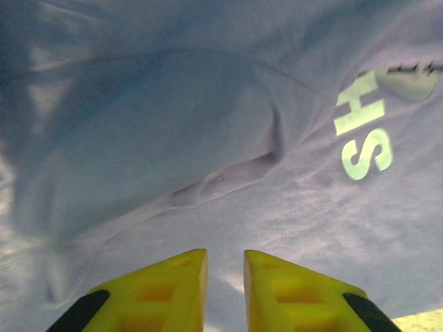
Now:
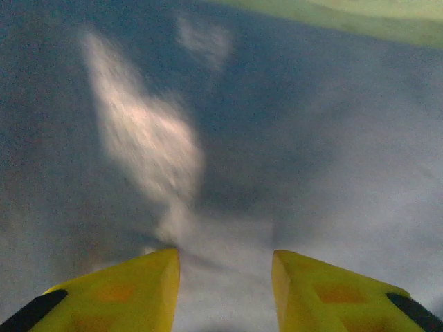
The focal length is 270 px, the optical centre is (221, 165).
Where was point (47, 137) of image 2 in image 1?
out of view
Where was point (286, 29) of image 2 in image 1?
out of view
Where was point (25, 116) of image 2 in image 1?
out of view
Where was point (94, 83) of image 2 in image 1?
out of view
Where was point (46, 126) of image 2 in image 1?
out of view
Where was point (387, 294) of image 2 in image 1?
on the gripper
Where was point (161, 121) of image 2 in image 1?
out of view
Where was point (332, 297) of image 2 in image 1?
on the gripper
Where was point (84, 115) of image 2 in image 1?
out of view
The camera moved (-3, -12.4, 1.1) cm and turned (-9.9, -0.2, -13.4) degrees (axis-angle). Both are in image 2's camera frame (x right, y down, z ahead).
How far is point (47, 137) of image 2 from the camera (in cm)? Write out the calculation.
Same point in image 1: out of view, so can't triangulate
Depth ≈ 7.9 cm
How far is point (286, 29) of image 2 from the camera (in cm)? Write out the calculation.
Same point in image 1: out of view, so can't triangulate
Depth ≈ 7.2 cm
